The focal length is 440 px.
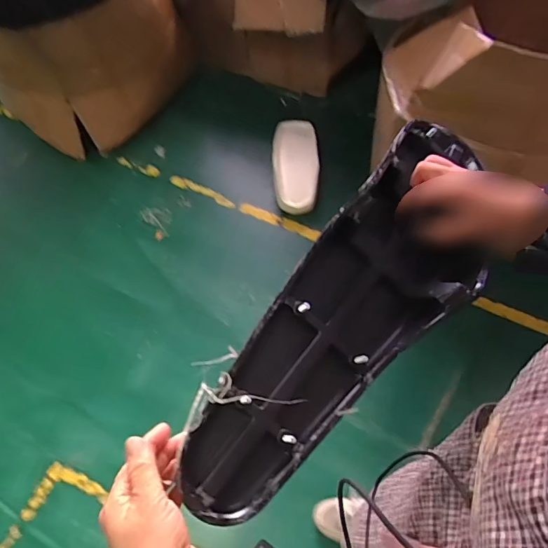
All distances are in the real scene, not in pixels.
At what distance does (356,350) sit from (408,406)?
3.015 ft

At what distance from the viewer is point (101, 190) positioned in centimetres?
175.1

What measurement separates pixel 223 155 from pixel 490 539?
195.1 centimetres

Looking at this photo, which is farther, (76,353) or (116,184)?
(116,184)

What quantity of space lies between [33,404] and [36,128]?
1143 millimetres

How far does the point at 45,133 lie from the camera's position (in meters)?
1.840

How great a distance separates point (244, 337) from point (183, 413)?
12.38 inches

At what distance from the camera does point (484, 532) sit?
275 mm

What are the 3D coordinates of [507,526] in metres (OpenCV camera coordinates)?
(0.136, 0.147, 0.256)

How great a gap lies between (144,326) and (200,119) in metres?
0.934

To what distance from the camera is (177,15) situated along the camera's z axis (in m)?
1.747

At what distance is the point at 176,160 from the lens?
6.496ft

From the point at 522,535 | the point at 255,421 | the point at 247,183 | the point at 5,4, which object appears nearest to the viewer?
the point at 522,535

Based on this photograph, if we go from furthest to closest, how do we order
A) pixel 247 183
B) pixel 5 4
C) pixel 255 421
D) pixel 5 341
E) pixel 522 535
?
pixel 247 183, pixel 5 341, pixel 5 4, pixel 255 421, pixel 522 535

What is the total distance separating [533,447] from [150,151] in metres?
1.882

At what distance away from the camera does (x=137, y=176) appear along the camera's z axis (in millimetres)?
1838

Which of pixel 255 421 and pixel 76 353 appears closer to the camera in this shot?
pixel 255 421

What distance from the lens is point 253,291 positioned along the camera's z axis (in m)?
1.525

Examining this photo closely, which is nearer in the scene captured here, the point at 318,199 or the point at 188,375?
the point at 188,375

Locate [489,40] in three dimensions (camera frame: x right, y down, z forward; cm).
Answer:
(43.2, -46.7, 88.1)

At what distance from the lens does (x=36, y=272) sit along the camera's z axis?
5.370 feet

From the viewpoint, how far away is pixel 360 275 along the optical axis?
497 millimetres

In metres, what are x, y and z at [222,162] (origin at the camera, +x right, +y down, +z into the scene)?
(-0.241, -0.524, 2.061)
